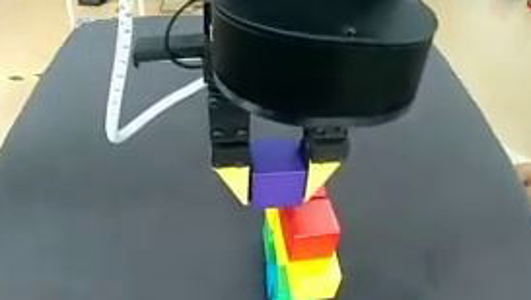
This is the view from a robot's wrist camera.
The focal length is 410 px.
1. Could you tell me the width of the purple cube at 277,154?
about 3.0 centimetres
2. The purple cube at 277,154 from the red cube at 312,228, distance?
about 5.1 centimetres
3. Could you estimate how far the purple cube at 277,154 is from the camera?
about 24.5 centimetres
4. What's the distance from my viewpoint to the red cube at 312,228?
about 25.7 centimetres
